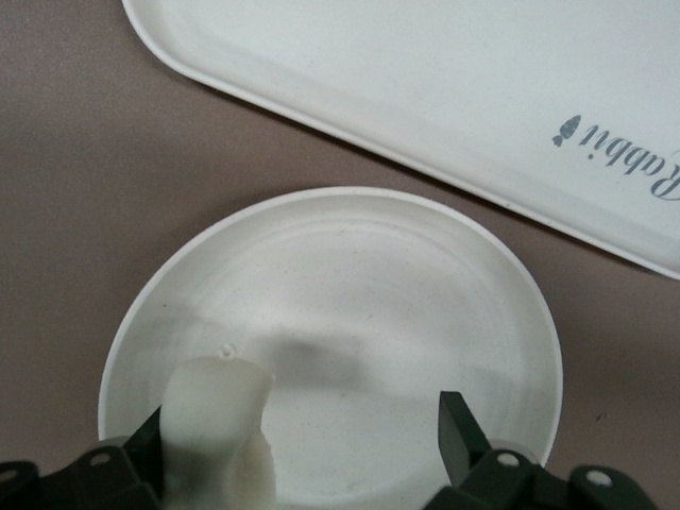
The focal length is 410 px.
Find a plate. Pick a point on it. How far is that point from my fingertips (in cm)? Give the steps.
Where the fingertips would meet: pixel (317, 415), depth ≈ 16.4 cm
Plate: pixel (374, 298), depth ≈ 18.6 cm
Forward = object depth − fingertip depth = 18.6 − 16.4 = 2.2 cm
Right of the fingertips ≈ 2.4 cm
Down from the fingertips ≈ -4.5 cm
Distance = √(forward² + right² + down²) = √(2.2² + 2.4² + (-4.5)²) = 5.6 cm
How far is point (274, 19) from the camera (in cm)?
15.9
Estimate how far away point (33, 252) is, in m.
0.17
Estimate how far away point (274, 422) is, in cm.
19.2
